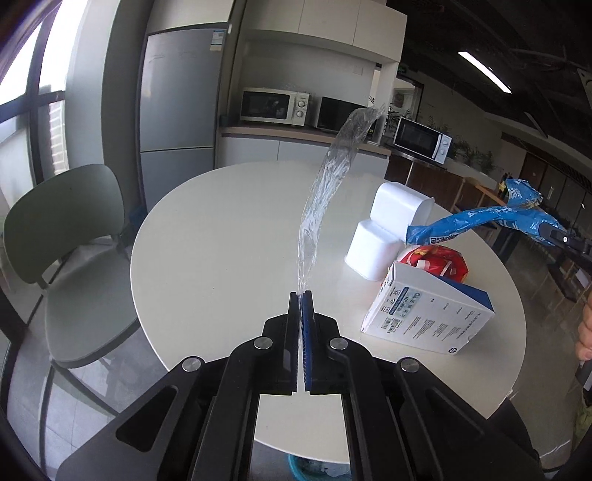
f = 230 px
Operator: quick check: the spot at pixel (399,398) or the spot at pixel (417,159) closer to cam? Use a full sentence.
Robot: Checking the spot at pixel (399,398) against the spot at pixel (417,159), the one with less depth is the spot at pixel (399,398).
Operator: how far away is the spot at pixel (265,141) from the camera in this shot
Use a full sentence.
Robot: Measured from the camera, the spot at pixel (265,141) is 1.329 meters away.
Operator: What's the z-distance of the spot at pixel (263,86) from the camera? Use a full sentence.
Robot: Judging by eye, the spot at pixel (263,86) is 1.520 meters from the camera.
Operator: What is the depth value of the spot at pixel (286,214)? Use a full sentence.
Robot: The distance from the camera to the spot at pixel (286,214) is 0.402 meters.
Operator: What depth does the camera see the spot at pixel (453,310) at? Use a full sentence.
Robot: The estimated depth of the spot at pixel (453,310) from the camera is 0.163 meters.
Operator: how far away is the spot at pixel (175,392) from the camera in this shot
Use a full sentence.
Robot: The image puts the spot at pixel (175,392) at a depth of 0.054 meters.
